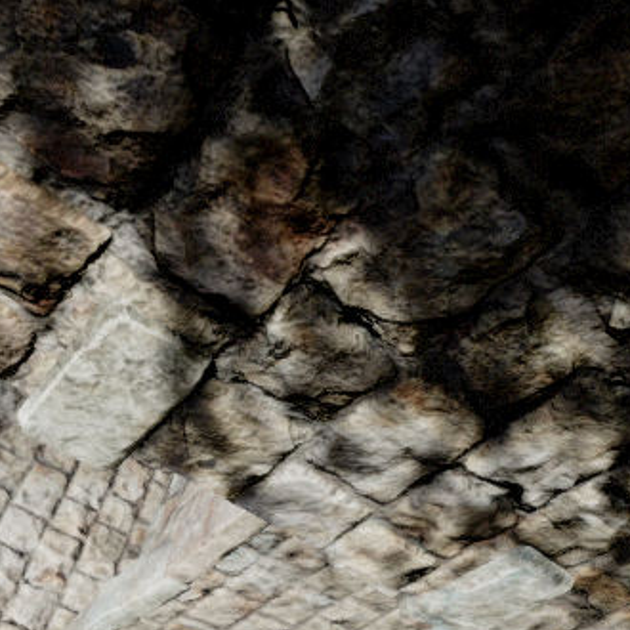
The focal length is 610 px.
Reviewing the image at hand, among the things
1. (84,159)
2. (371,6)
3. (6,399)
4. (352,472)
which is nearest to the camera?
(371,6)

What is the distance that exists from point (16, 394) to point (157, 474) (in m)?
2.05

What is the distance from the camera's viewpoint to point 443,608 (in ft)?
7.87

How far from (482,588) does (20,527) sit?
6.34 m

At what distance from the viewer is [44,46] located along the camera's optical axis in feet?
4.69

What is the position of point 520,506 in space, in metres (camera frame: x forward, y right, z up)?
(2.09, 0.75, -0.70)

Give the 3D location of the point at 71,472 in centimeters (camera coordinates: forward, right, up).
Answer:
(791, -304, -203)

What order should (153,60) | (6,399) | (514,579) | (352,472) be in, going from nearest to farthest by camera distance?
(153,60), (352,472), (514,579), (6,399)

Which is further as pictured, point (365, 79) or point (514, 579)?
point (514, 579)

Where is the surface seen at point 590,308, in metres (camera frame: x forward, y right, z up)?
(1.63, 0.76, 0.02)

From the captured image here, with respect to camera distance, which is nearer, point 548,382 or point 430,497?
point 548,382

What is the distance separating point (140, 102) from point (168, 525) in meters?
7.00

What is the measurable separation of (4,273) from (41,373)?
1.10 ft

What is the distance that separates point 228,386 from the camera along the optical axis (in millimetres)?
1894

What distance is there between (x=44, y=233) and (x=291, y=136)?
27.0 inches

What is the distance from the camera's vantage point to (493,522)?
2149mm

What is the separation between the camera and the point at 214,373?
1837mm

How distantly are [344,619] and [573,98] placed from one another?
4687 mm

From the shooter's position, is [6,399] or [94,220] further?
[6,399]

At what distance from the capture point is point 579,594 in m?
2.37

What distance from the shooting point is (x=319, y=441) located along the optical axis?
199 cm

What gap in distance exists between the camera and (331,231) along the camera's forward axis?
159cm

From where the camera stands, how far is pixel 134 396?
1.85m
